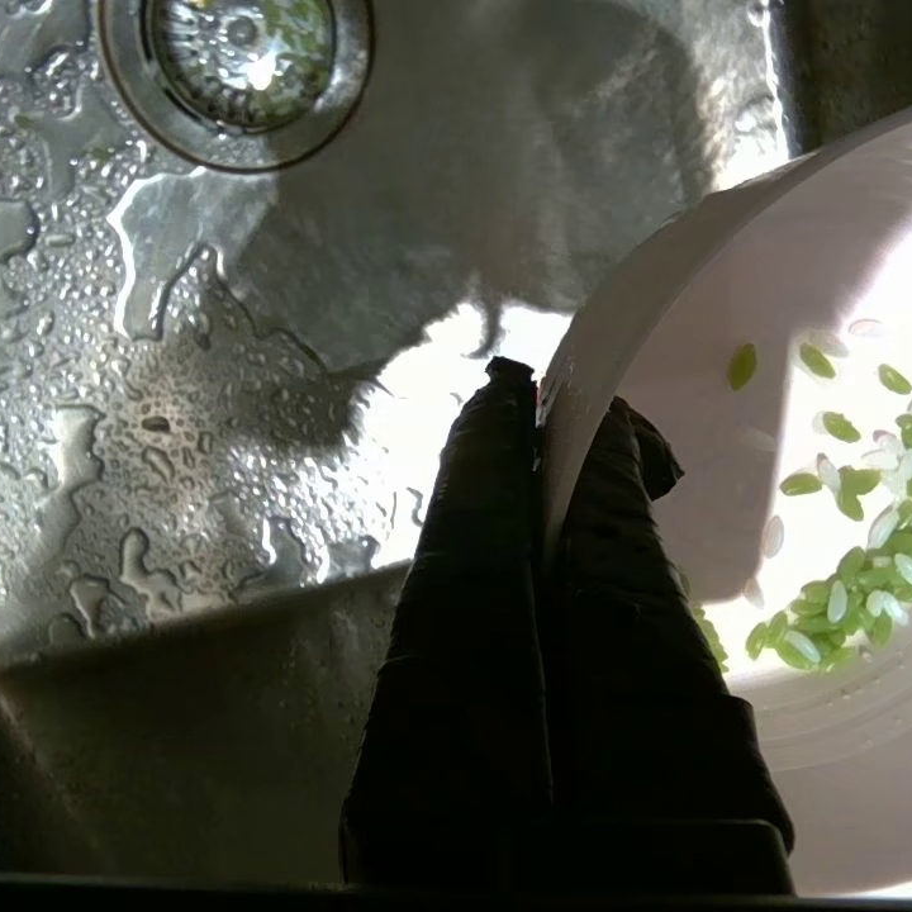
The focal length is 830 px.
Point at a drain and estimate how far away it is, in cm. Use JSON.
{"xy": [238, 71], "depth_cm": 37.6}
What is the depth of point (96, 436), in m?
0.430
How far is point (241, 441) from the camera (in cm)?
43.8
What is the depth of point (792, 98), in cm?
37.0
